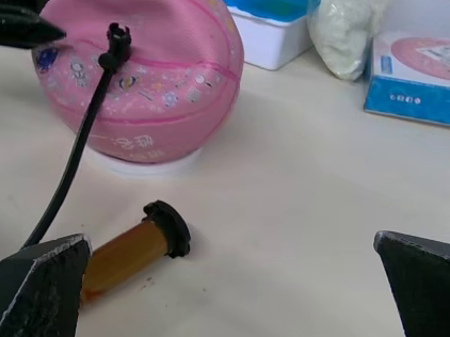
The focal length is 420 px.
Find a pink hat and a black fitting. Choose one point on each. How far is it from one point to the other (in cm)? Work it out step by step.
Pink hat: at (173, 94), depth ≈ 30.1 cm
Black fitting: at (161, 212), depth ≈ 29.7 cm
Difference across the image ≈ 8.6 cm
Depth difference = 30.1 - 29.7 = 0.4 cm
Total distance = √(difference across the image² + depth difference²) = √(8.6² + 0.4²) = 8.6 cm
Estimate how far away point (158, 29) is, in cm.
30.4
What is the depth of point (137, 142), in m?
0.327
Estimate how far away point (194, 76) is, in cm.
29.7
